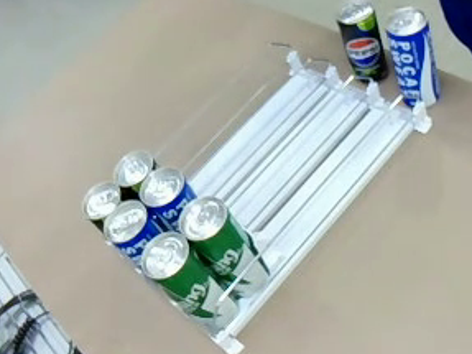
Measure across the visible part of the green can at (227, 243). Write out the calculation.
Physical span: about 5.2 cm
Edge pixels: (205, 261), (244, 231)
Span in the image = sqrt((244 - 205)^2 + (261 - 231)^2) = 49 px
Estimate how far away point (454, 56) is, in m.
2.039
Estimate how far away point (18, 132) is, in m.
1.013
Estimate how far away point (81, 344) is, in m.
0.702
